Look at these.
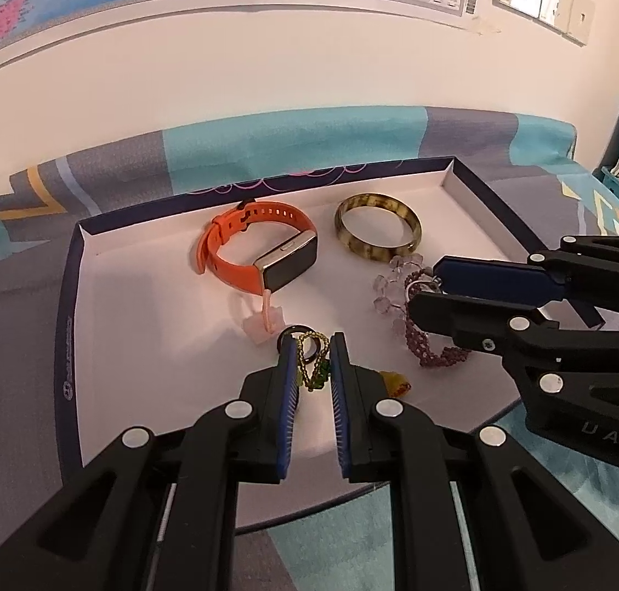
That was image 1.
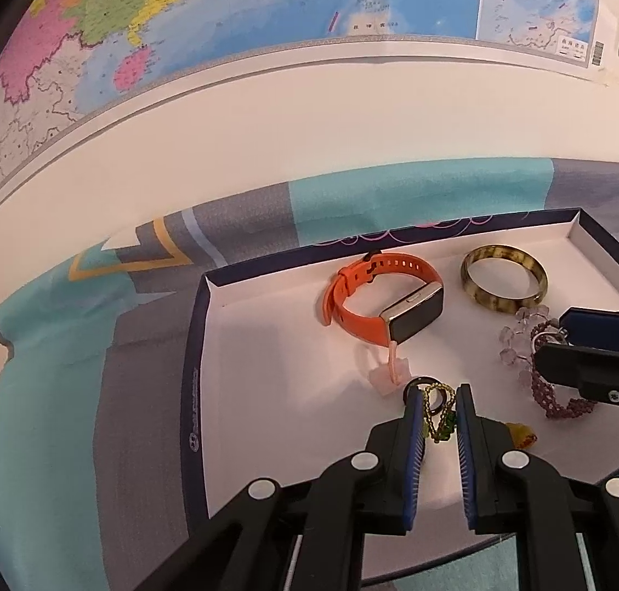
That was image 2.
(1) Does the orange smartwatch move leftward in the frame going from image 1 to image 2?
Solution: no
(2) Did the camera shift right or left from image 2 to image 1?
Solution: right
